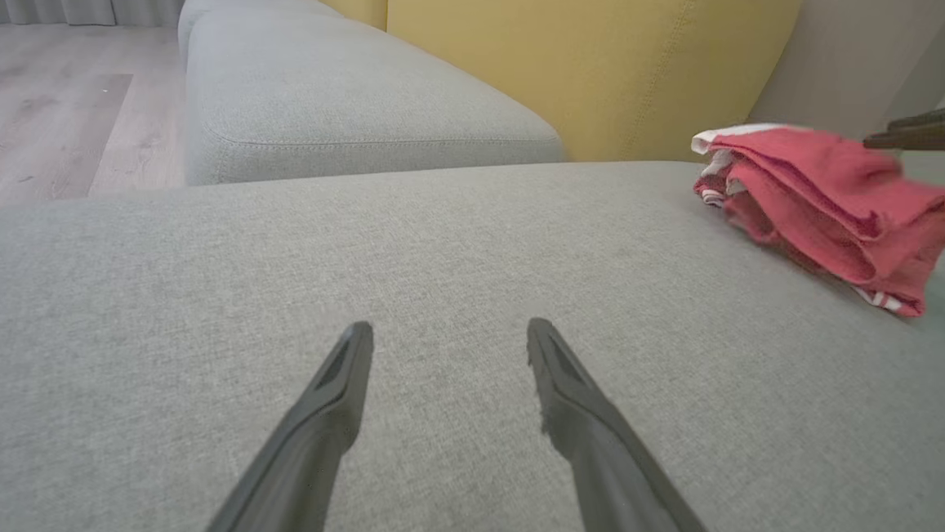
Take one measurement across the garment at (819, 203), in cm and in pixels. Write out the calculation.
Physical size ≈ 9.1 cm
Edges: (791, 259), (852, 141)
Size in pixels = √((852 − 791)² + (259 − 141)²) = 133 px
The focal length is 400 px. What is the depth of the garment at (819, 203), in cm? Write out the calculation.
Distance from the camera = focal length × physical size / size in pixels = 400 × 9.1 / 133 = 27.4 cm
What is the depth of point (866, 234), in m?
0.25
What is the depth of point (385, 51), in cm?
84.0
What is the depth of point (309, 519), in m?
0.07
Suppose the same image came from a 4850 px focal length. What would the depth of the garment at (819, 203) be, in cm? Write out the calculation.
Distance from the camera = focal length × physical size / size in pixels = 4850 × 9.1 / 133 = 331.8 cm
